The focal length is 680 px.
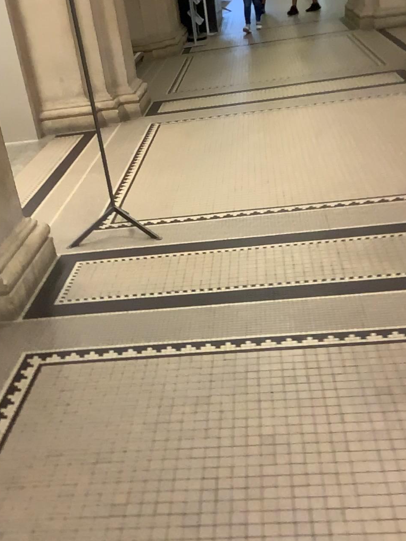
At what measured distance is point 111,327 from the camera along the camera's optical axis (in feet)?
9.68

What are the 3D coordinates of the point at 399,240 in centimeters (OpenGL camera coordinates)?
(95, 14, -331)

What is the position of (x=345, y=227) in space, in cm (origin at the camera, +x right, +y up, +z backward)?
(73, 22, -352)

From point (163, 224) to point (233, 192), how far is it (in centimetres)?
57

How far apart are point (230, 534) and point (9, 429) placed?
941 millimetres

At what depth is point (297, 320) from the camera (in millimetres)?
2733

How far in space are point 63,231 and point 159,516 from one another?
2.43 m

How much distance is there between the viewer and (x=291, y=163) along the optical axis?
4.52 m

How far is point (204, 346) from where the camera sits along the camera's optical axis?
271 cm

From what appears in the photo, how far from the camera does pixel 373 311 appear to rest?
2.70 m

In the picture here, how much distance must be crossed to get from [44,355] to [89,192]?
2061mm

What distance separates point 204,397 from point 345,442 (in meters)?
0.53

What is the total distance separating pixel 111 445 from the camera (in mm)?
2232

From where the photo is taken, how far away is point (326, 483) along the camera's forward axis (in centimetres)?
194

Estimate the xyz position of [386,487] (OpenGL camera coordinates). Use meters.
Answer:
(0.50, -0.59, -1.90)

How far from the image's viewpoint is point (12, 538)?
6.32ft

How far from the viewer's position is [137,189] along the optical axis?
4.50 meters

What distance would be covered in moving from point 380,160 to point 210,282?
174 cm
